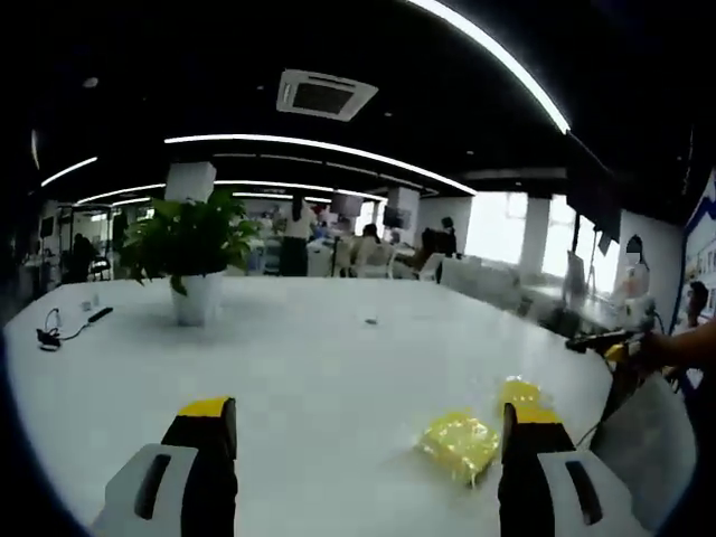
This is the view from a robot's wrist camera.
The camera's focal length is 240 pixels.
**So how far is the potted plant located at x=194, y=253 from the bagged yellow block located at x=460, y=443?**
I'd say 56.9 cm.

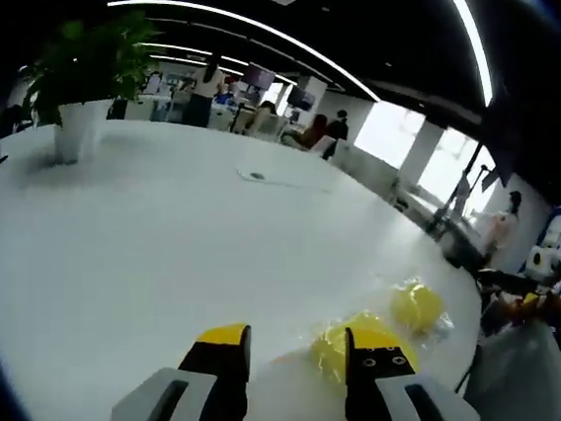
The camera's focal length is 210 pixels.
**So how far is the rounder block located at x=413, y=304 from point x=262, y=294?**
I'd say 18.9 cm.

